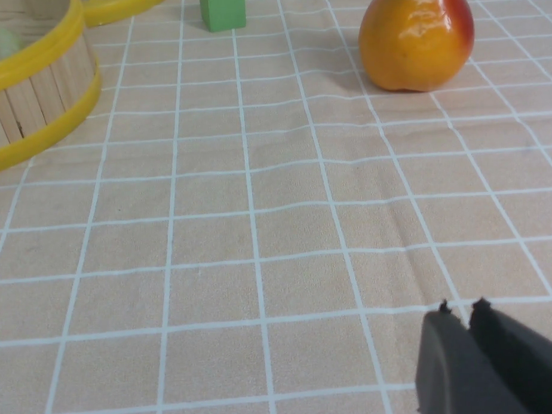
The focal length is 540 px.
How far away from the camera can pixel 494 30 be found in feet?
1.58

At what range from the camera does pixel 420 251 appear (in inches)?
11.65

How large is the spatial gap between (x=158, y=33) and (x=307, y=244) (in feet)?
0.98

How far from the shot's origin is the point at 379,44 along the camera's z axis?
1.252 ft

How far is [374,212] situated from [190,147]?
135 mm

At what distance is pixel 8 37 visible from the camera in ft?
1.30

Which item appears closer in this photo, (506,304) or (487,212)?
(506,304)

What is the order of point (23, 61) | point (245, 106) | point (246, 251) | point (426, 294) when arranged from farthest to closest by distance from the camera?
1. point (245, 106)
2. point (23, 61)
3. point (246, 251)
4. point (426, 294)

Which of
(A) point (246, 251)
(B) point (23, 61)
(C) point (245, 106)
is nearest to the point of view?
(A) point (246, 251)

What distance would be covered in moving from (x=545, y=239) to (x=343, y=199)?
110mm

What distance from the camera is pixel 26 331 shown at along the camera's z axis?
0.26 metres

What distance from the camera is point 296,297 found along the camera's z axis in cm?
27.5

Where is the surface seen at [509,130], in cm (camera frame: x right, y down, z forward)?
(15.5, -5.1, 37.4)

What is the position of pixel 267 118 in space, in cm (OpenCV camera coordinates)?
(-0.6, -6.4, 39.3)

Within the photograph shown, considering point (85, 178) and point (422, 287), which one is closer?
point (422, 287)

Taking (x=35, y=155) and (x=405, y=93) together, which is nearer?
(x=35, y=155)

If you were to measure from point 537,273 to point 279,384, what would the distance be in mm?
145

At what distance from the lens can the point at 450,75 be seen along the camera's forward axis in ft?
1.29

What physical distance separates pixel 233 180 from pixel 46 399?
167mm

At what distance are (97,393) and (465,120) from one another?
293 millimetres

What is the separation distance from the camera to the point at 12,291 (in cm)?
28.2

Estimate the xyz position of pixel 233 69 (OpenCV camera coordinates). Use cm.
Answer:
(-3.5, -11.3, 44.8)

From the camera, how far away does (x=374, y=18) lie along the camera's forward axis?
38.0cm
